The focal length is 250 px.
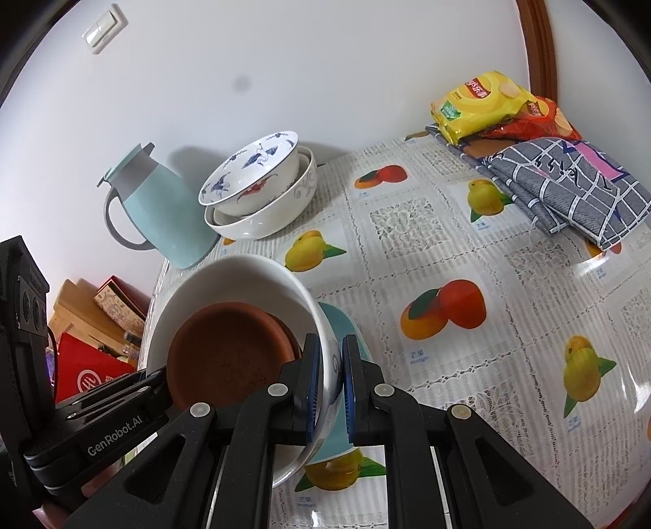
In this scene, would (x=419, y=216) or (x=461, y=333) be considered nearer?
(x=461, y=333)

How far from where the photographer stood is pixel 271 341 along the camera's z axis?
0.382ft

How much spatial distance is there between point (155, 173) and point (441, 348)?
0.457m

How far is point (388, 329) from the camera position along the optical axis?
227 millimetres

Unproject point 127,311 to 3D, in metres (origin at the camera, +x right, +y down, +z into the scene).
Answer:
(-0.642, 0.106, 0.592)

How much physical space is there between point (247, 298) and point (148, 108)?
17.99 inches

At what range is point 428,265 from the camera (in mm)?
249

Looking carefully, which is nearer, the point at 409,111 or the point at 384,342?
the point at 384,342

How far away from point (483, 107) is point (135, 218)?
584 millimetres

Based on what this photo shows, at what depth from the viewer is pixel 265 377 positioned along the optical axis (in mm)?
114

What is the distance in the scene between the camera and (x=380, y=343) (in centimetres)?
22.3

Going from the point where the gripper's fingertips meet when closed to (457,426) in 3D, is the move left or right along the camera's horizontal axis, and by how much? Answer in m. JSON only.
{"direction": "right", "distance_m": 0.036}

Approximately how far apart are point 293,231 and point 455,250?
221 millimetres

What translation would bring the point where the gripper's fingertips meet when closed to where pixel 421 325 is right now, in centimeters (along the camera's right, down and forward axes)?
(8.2, 0.8, 8.8)

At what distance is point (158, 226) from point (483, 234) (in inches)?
18.51

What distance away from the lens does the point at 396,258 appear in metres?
0.269

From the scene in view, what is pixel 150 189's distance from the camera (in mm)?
304

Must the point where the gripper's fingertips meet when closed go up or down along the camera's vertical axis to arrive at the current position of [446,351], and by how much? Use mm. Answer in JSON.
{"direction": "down", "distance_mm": 28}

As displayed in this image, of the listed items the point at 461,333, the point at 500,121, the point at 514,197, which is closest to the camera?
the point at 461,333

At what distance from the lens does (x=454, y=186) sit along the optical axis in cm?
29.7

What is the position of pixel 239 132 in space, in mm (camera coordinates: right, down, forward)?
(-169, -266, 383)

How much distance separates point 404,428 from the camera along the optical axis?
59mm

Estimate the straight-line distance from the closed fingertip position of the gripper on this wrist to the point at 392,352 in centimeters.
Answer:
10.6

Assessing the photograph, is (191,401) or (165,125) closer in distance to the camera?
(191,401)

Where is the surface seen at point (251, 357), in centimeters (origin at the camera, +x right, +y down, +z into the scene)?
(-4.0, 4.1, 11.9)

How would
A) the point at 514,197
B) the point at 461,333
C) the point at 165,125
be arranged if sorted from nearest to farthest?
the point at 461,333
the point at 514,197
the point at 165,125

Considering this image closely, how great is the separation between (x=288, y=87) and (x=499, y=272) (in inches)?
16.60
